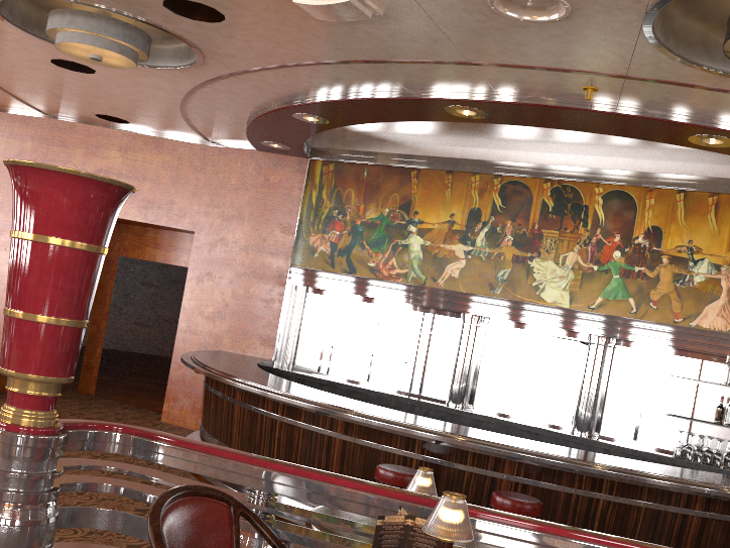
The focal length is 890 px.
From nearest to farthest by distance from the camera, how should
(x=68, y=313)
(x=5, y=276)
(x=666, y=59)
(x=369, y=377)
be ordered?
(x=68, y=313) → (x=666, y=59) → (x=369, y=377) → (x=5, y=276)

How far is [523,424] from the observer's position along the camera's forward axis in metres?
9.06

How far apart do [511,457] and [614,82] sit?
8.87ft

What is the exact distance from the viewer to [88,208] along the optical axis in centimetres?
260

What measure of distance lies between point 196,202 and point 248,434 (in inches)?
176

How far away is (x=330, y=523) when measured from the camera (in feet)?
8.63

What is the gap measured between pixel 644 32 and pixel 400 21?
4.84ft

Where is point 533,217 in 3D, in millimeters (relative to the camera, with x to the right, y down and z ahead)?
(1798, -597, 9564)

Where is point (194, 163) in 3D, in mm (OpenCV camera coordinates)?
(-2175, -1393, 11479)

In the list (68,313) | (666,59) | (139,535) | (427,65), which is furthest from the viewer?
(427,65)

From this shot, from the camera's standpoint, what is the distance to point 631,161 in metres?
9.08

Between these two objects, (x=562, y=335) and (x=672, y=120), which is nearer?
(x=672, y=120)

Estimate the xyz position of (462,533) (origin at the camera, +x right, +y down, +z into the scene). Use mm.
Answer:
(234, 624, 2123)

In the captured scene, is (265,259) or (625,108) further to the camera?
(265,259)

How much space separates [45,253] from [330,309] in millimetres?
8332

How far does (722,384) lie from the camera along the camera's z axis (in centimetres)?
837

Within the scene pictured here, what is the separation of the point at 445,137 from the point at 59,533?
5766mm

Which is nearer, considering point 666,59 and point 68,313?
point 68,313

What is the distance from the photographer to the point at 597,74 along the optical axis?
234 inches

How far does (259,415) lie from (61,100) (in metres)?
5.00

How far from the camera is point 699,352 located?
870cm

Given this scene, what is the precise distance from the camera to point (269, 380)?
7991mm

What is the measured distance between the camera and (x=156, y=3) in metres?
6.19
